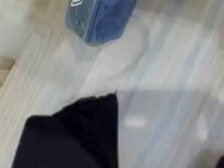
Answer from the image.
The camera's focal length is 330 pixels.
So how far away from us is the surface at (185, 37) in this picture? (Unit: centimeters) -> 43.1 centimeters
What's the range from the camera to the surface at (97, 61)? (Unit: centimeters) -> 43.2 centimeters
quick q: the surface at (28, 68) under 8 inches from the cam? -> No
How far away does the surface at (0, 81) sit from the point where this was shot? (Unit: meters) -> 0.433 meters
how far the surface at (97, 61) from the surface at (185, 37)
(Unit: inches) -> 4.7 inches
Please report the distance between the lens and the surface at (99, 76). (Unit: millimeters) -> 430 millimeters
